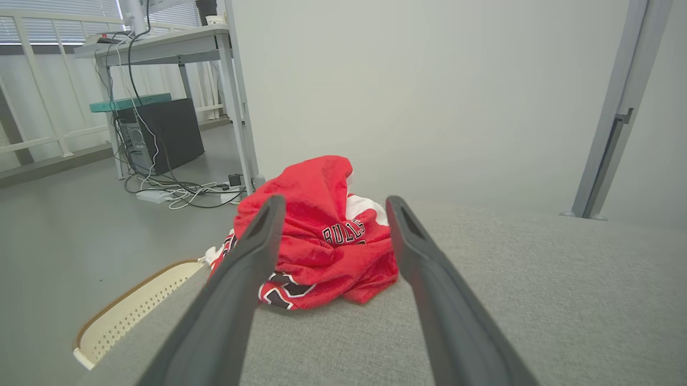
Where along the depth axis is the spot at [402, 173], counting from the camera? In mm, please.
791
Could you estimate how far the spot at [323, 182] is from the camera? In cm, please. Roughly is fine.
33
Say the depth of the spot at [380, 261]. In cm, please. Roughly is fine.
29
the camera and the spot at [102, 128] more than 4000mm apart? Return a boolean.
False
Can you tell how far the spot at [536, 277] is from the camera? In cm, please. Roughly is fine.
28
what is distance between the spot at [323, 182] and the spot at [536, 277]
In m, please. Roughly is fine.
0.26
